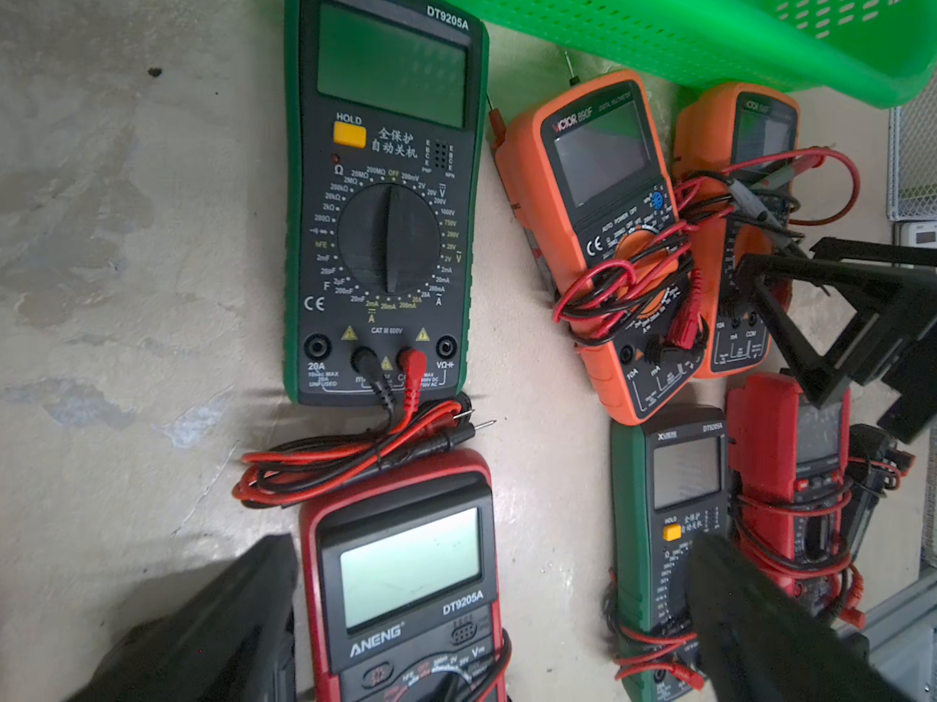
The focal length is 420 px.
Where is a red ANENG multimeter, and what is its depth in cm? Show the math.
Location: (399, 545)
Edges: (306, 593), (496, 574)
Size in pixels = sqrt((496 - 306)^2 + (593 - 574)^2) = 191 px
Real size ≈ 8.2 cm
Depth = focal length * real size / size in pixels = 420 * 8.2 / 191 = 18.0 cm
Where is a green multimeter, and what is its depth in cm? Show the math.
Location: (387, 54)
Edges: (289, 182), (475, 185)
Size in pixels = sqrt((475 - 289)^2 + (185 - 182)^2) = 186 px
Real size ≈ 7.6 cm
Depth = focal length * real size / size in pixels = 420 * 7.6 / 186 = 17.2 cm
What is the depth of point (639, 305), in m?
0.21
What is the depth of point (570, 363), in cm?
25.3
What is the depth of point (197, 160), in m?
0.16
